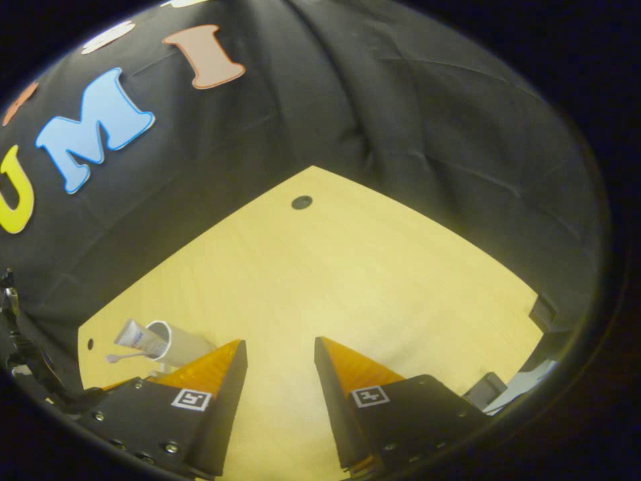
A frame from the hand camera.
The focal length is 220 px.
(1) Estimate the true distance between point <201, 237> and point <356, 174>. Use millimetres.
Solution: 599 millimetres
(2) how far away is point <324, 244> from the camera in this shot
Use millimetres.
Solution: 415 millimetres
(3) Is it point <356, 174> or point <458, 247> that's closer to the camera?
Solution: point <458, 247>
